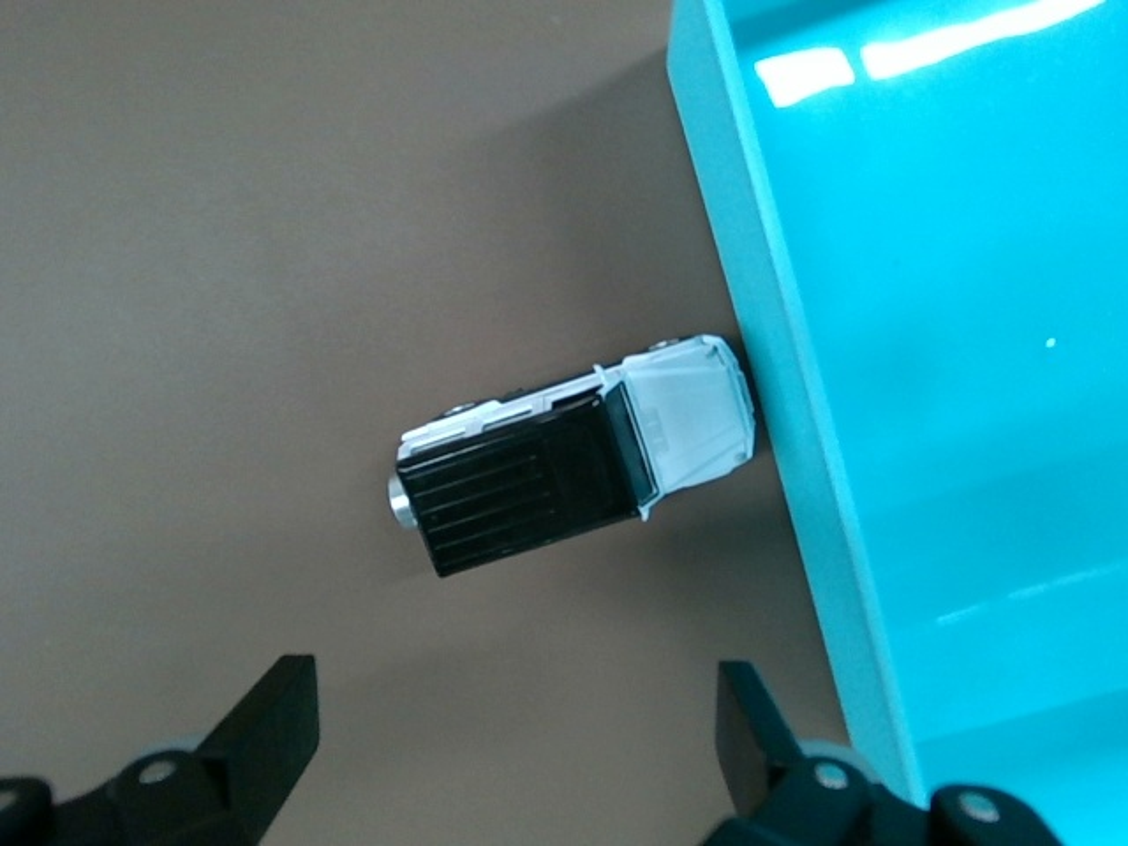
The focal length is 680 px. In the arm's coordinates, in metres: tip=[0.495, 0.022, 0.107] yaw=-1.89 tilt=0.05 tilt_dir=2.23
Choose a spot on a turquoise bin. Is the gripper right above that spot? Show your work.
Turquoise bin: at (910, 163)
Spot straight below the gripper: (545, 532)
Offset right in the picture: about 0.135 m
Offset up in the picture: about 0.139 m
Picture right, in the arm's axes = (cos(yaw), sin(yaw)) = (cos(-1.89), sin(-1.89)) = (-0.314, -0.949)
Picture up, in the arm's axes = (-sin(yaw), cos(yaw)) = (0.949, -0.314)
Move = offset right * picture right + offset up * picture up = 0.135 * (-0.314, -0.949) + 0.139 * (0.949, -0.314) = (0.090, -0.172) m
Target = tip + move = (0.495, 0.022) + (0.090, -0.172) = (0.585, -0.150) m
Length of the move = sqrt(0.090^2 + (-0.172)^2) = 0.194 m
Lined up (within 0.02 m)? 0.194 >= 0.02, so no
